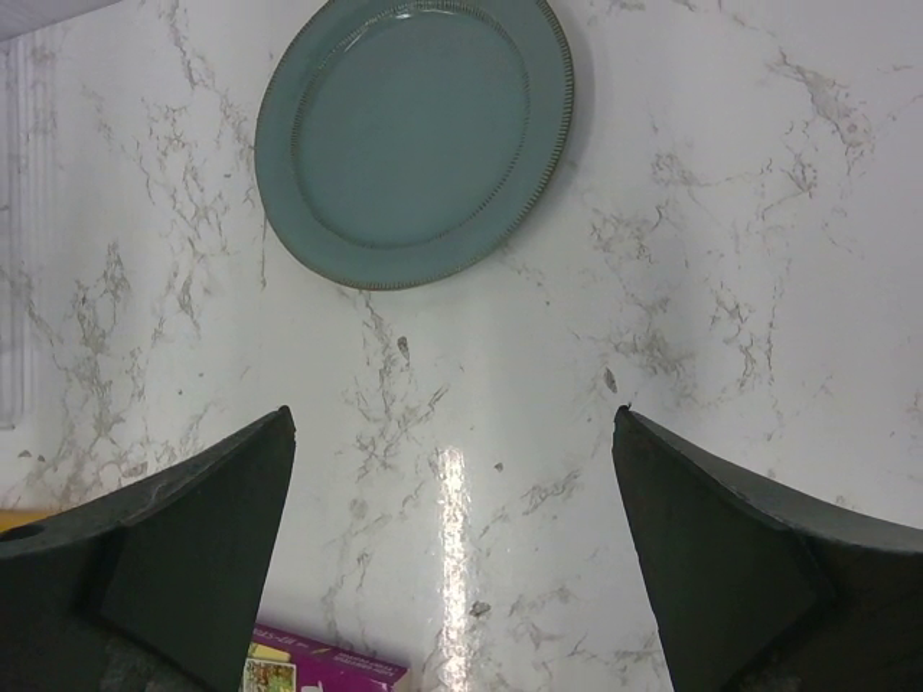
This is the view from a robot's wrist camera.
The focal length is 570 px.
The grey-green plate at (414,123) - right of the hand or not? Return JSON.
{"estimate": false}
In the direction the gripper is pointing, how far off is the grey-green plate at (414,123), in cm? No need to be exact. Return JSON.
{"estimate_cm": 26}
